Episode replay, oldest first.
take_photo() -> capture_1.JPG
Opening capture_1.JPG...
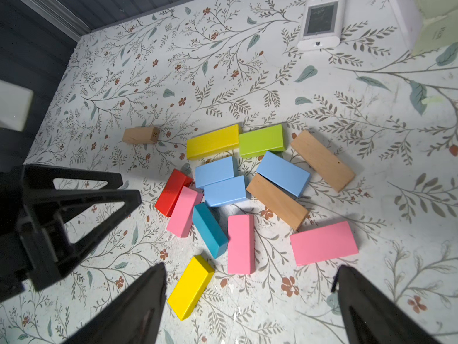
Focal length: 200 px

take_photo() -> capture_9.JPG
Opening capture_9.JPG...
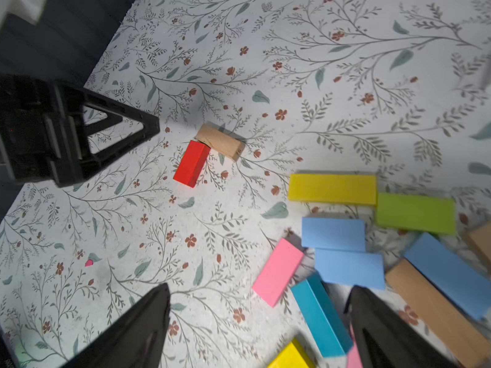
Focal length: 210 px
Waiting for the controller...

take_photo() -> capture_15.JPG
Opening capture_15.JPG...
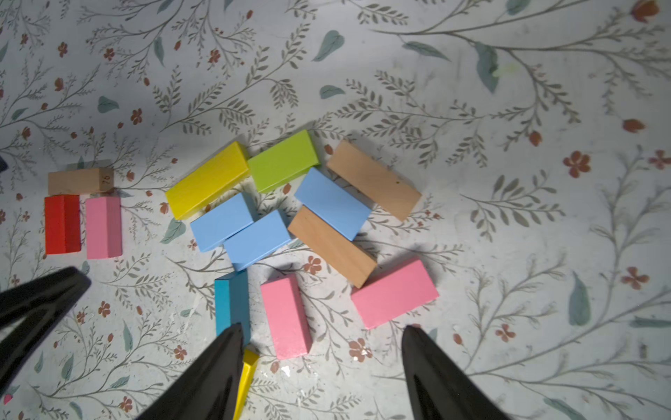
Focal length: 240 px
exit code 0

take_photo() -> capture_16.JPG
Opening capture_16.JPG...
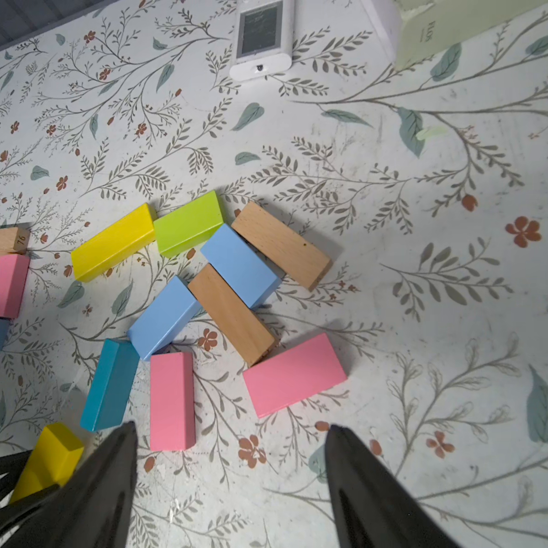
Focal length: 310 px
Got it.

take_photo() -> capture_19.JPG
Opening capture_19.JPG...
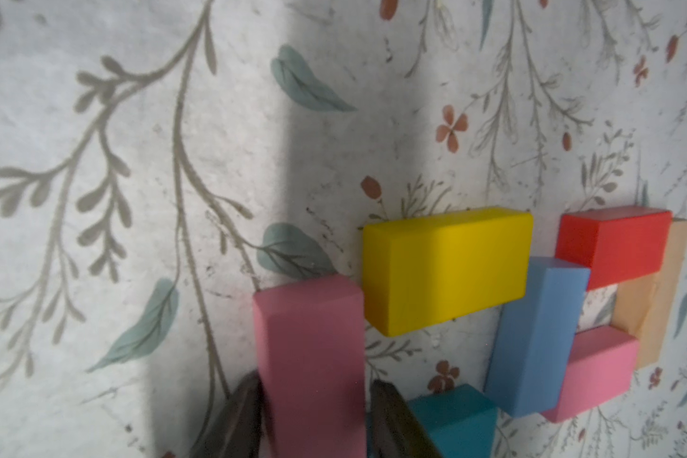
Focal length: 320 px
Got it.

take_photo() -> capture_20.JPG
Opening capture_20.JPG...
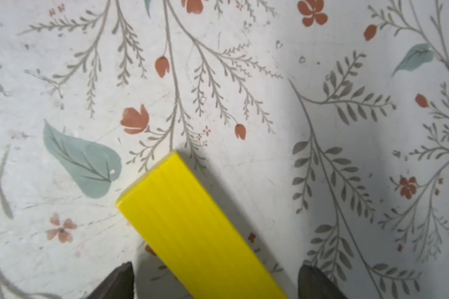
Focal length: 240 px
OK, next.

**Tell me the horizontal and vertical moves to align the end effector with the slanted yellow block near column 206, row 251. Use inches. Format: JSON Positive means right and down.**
{"right_in": -0.2, "down_in": -0.3}

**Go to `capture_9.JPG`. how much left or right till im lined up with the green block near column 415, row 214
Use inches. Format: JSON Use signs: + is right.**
{"right_in": 5.5}

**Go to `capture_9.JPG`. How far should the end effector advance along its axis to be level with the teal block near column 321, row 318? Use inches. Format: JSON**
{"result_in": 1.9}

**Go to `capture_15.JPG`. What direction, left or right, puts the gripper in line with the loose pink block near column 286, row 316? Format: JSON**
{"result": "left"}

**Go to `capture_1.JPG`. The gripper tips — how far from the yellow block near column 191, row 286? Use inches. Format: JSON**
{"result_in": 7.1}

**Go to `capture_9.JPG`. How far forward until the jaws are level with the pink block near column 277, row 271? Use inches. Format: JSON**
{"result_in": 3.5}

